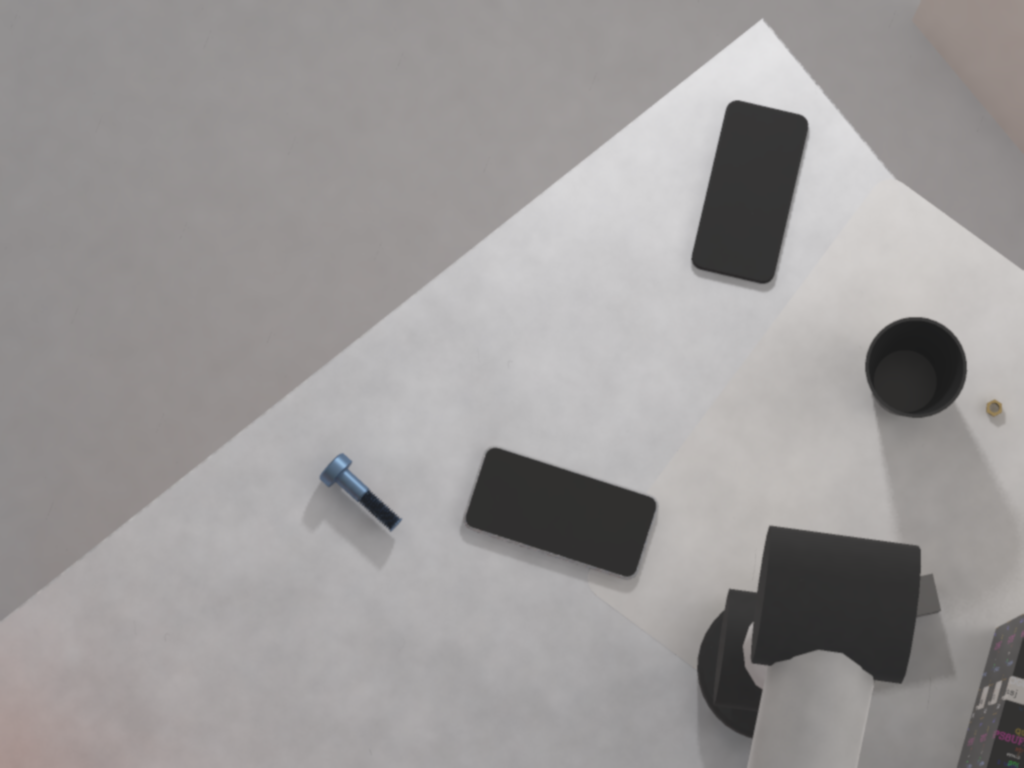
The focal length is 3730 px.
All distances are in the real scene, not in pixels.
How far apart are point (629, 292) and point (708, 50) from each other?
917 mm

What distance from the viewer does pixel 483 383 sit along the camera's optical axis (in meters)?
3.228

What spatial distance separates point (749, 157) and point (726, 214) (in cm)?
5.4

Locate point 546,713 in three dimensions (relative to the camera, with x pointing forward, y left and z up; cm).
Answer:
(319.0, -3.0, -28.2)

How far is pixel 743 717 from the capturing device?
10.349 feet

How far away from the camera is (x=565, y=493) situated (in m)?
3.207

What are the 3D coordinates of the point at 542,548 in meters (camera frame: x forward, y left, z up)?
(3.200, -0.026, -0.141)

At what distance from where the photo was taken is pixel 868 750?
3.185 meters

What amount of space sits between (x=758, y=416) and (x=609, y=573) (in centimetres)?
18.8

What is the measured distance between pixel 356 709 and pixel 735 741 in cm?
32.5

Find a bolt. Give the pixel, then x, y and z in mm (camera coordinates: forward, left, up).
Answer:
[358,490], at (3193, 131, -91)

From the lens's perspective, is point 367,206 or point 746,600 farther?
point 367,206

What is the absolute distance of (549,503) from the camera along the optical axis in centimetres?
320.5

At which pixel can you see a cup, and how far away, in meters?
(915,367), 3.225 meters

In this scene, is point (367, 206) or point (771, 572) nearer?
point (771, 572)

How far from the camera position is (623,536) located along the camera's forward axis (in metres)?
3.202

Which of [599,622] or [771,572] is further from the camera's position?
[599,622]

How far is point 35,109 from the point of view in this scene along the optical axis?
4.094 m

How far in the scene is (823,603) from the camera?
8.205ft
